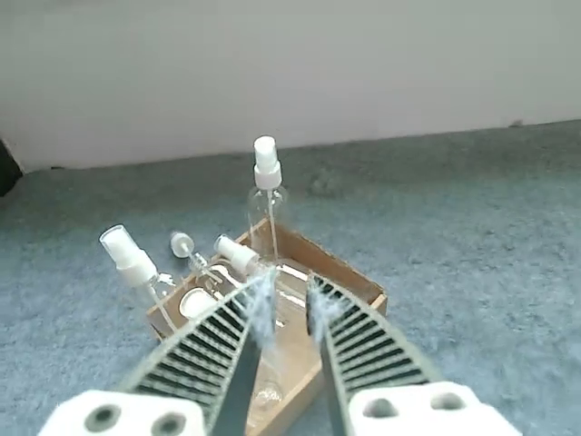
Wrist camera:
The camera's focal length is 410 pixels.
What depth would a depth sensor at the camera report for the bottle near (266,195)? 15.0 in.
Report the depth difference of the spot at pixel (516,80) with respect to the spot at pixel (202,277). 5.0 in.
Depth of the box near (358,282) from the viewer? 13.8 in.
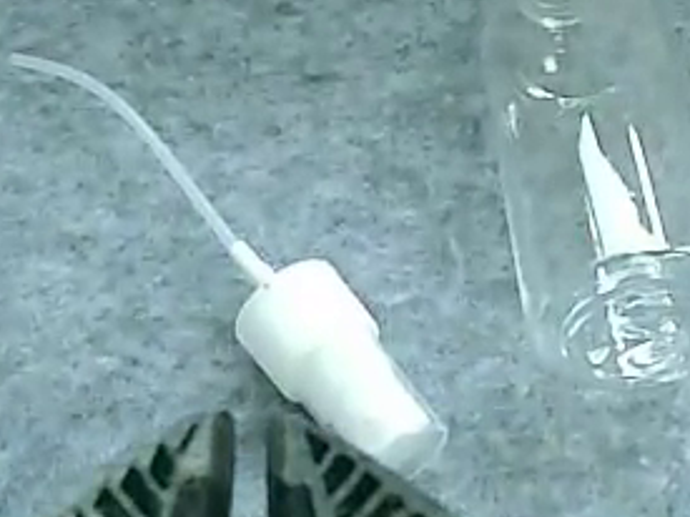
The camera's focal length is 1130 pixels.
What depth would a depth sensor at the camera report for the uncapped bottle near (595,186)? 9.8 in.
Depth of the spot at pixel (442,377) from the viewer? 8.7 in.
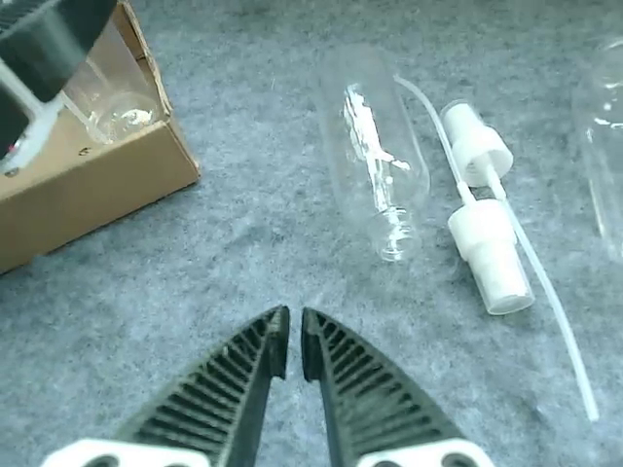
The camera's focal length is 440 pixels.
What depth would a depth sensor at the camera report for the spot at pixel (12,321)? 8.2 in.
Depth of the spot at pixel (205,426) from the viewer? 3.3 in.
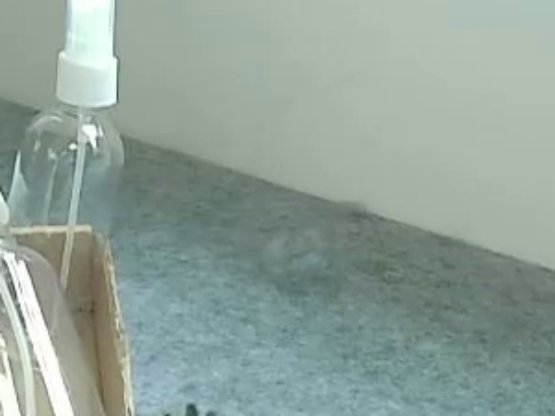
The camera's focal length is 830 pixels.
What depth would a depth sensor at the camera report for the pale wall near (426,24)? 17.7 in.
Depth of the spot at pixel (345,352) from the viewer? 14.3 in.
